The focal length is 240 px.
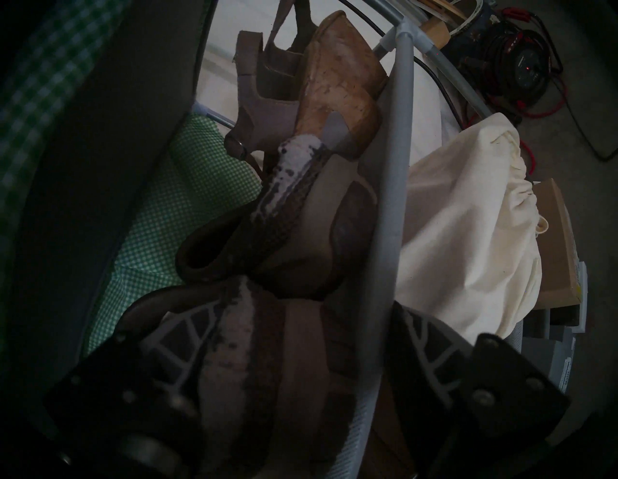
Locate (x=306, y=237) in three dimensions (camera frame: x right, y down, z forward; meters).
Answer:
(0.000, 0.000, 0.101)

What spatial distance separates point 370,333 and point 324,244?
40mm

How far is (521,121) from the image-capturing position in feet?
2.28

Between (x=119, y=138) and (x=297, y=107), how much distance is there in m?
0.14

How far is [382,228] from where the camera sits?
106 mm

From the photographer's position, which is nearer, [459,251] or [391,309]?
[391,309]

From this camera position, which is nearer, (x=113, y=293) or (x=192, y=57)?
(x=192, y=57)

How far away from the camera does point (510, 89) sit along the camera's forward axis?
0.64m

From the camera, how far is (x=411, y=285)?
7.79 inches

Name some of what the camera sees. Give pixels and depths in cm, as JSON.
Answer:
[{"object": "tan cork-soled sandal", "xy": [333, 83], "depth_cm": 14.5}]

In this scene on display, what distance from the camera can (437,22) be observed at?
2.828 feet

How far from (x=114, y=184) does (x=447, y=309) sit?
291 millimetres

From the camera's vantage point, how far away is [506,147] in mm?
165

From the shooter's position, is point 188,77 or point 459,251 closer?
point 459,251

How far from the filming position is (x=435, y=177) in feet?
0.74

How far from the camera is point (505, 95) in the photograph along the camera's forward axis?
0.67 m

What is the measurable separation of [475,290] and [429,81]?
105.5cm

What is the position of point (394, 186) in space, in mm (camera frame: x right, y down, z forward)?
(43, -26, 114)
